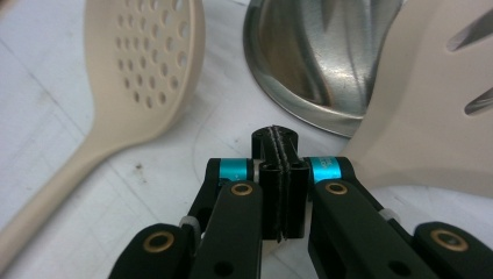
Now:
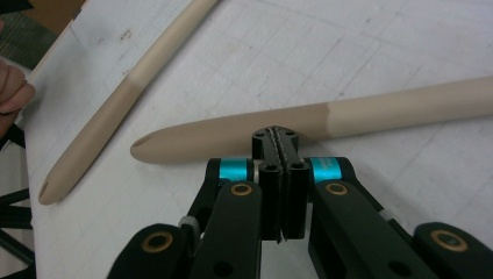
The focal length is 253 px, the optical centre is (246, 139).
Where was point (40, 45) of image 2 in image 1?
out of view
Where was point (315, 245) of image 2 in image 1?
on the gripper
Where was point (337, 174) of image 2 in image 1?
on the gripper
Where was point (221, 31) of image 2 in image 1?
[87, 227]
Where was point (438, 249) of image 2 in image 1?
on the gripper
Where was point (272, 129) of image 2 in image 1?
on the gripper
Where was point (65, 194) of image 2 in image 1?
out of view
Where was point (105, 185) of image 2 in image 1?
out of view
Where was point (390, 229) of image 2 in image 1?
on the gripper
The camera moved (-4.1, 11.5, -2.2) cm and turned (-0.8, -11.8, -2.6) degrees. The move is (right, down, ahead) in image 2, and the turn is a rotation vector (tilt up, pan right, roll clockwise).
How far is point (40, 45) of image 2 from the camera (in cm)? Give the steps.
Match in image 1: out of view, so can't triangulate
Depth ≈ 250.8 cm
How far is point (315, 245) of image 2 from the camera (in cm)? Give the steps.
Match in image 1: it moves with the camera, so can't triangulate
Depth ≈ 7.3 cm
